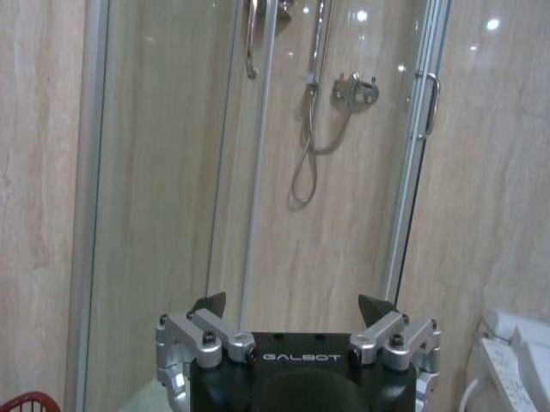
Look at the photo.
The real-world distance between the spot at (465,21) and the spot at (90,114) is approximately 54 in.
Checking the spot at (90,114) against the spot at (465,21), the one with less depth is the spot at (90,114).
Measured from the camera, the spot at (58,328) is 29 in away.
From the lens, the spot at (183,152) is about 40 in away.
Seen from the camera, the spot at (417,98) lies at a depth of 33 in.
